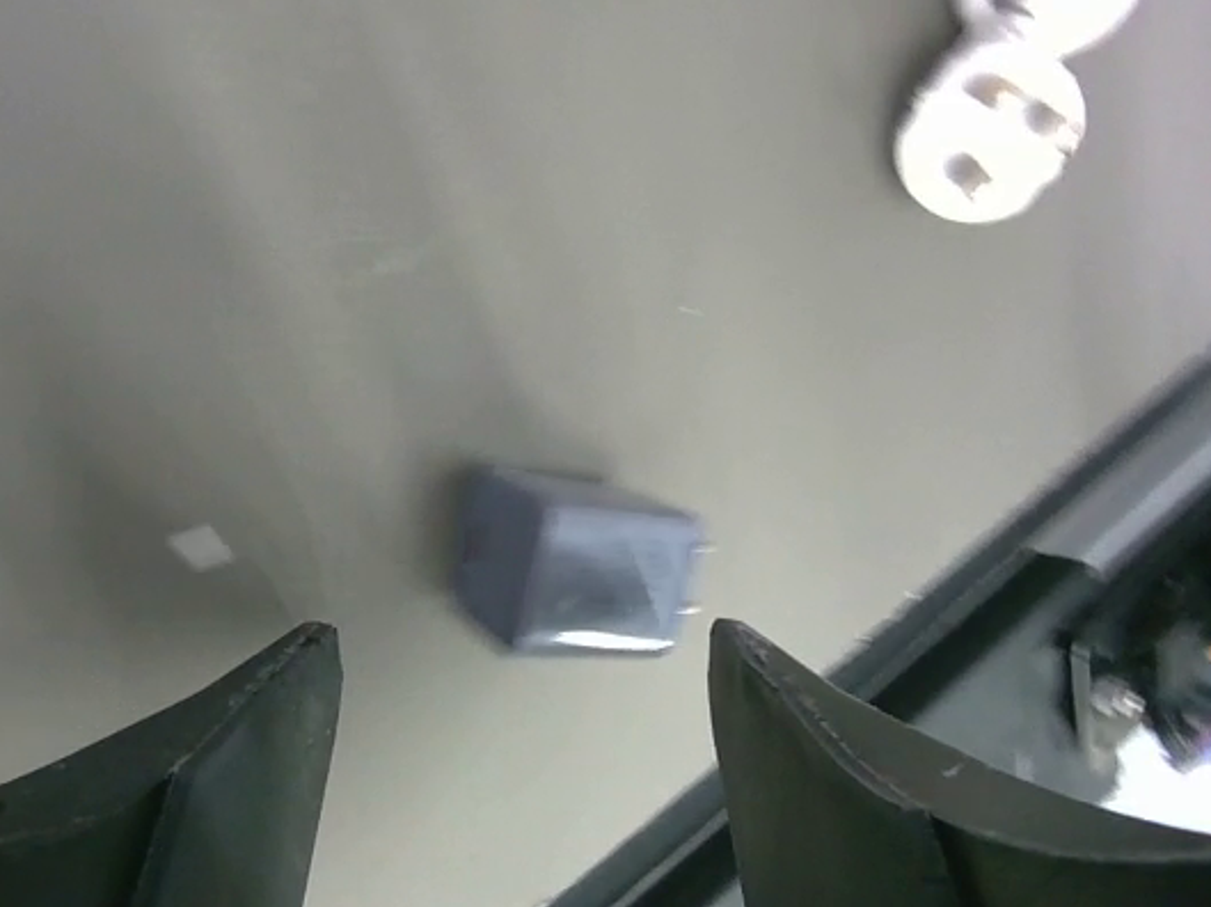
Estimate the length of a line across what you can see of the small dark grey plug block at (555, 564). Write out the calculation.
True span ≈ 4.5 cm
Edges: (449, 550), (692, 583)
Apparent span = √((692 - 449)² + (583 - 550)²) = 245 px
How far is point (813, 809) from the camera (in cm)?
9.5
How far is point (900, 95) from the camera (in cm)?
19.0
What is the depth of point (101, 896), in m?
0.07
